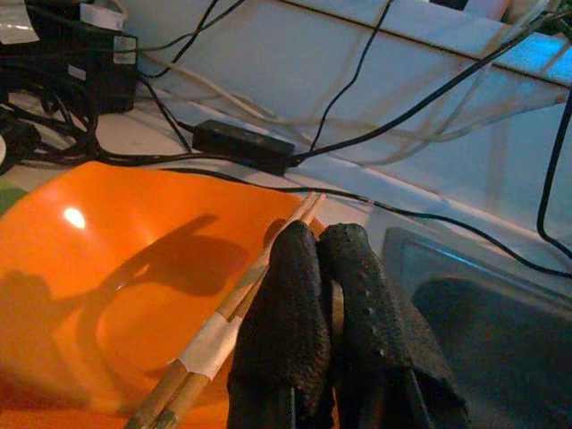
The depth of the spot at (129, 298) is 23 cm.
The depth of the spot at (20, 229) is 18 cm.
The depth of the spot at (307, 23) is 44 cm.
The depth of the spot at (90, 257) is 22 cm.
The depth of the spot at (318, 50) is 44 cm.
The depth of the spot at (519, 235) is 45 cm.
